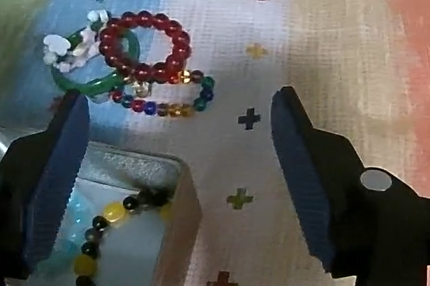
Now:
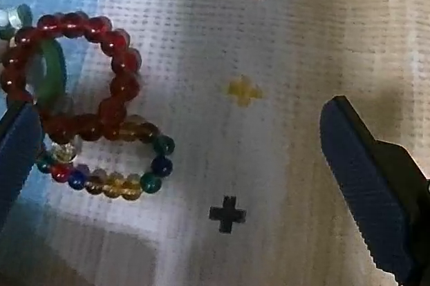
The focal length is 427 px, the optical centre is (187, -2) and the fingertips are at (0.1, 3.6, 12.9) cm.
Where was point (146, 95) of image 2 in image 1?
[194, 56]
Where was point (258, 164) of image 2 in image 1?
[267, 91]
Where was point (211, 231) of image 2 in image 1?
[239, 130]
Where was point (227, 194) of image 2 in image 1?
[248, 107]
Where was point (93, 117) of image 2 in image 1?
[161, 68]
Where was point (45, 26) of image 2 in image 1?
[127, 18]
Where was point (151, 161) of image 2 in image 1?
[199, 92]
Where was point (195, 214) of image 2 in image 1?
[229, 121]
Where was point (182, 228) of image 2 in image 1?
[220, 130]
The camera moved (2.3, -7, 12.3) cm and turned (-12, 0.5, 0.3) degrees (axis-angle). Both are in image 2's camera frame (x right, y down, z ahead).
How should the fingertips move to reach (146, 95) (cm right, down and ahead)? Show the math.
Same point in image 1: (194, 56)
Lens distortion: small
Corrected for the turn = (194, 56) rotated by (12, -0.5, -0.3) degrees = (190, -34)
Disparity in y = -34 − 95 = -129 px
Pixels from centre = -34 − (-2) = -32 px
Depth = (focal length × move down − pixels from centre × move ahead) ÷ disparity = (427 × (-7) − (-32) × 12.3) ÷ (-129) = (-2989 − (-393.6)) ÷ (-129) = -2595.4 ÷ (-129) = 20.1 cm
Right of the camera = (x − centre x) × depth ÷ focal length = (146 − 187) × 20.1 ÷ 427 = -1.9 cm
Down from the camera = (y − centre y) × depth ÷ focal length = (95 − (-2)) × 20.1 ÷ 427 = 4.6 cm
Offset = (right, down, depth) − fingertips = (-1.9, 4.6, 20.1) − (0.1, 3.6, 12.9) = (-2.0, 1.0, 7.2) cm
Between the fingers? no
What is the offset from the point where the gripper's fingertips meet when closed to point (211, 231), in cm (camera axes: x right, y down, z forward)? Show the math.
Same point in image 1: (239, 130)
Lens distortion: too large to triangulate
Estimated depth ≈ 16.2 cm
Right of the camera ≈ 1.0 cm
Down from the camera ≈ 9.9 cm
Offset = (right, down, depth) − fingertips = (1.0, 9.9, 16.2) − (0.1, 3.6, 12.9) = (0.9, 6.3, 3.3) cm
Between the fingers? no
